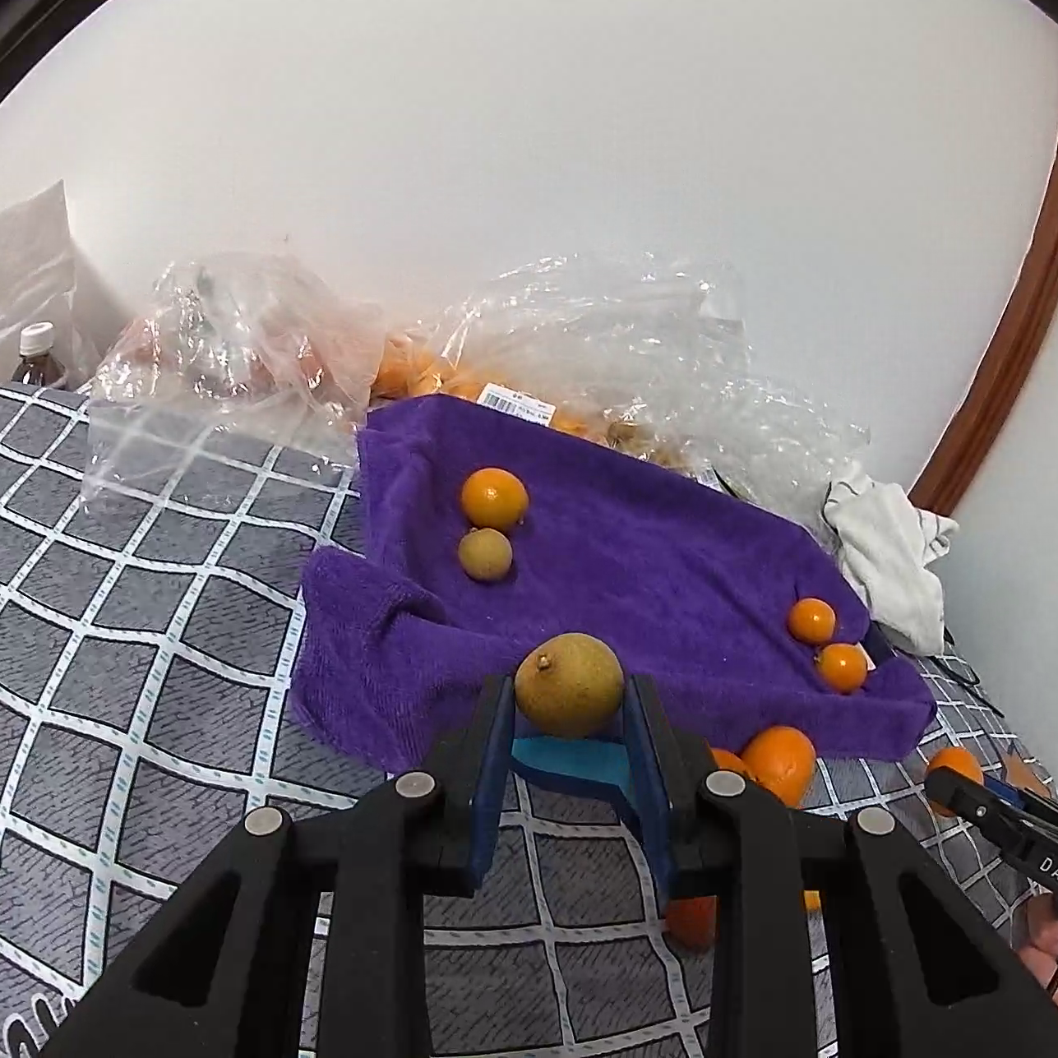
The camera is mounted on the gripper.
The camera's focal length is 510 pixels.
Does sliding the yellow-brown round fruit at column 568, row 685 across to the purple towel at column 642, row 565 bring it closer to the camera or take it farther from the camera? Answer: farther
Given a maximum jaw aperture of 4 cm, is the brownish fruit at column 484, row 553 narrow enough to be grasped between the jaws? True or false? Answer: true
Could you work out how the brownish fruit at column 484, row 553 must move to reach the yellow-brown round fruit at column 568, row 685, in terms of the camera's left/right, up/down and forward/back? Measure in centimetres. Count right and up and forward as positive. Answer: (3.7, -3.2, -10.4)
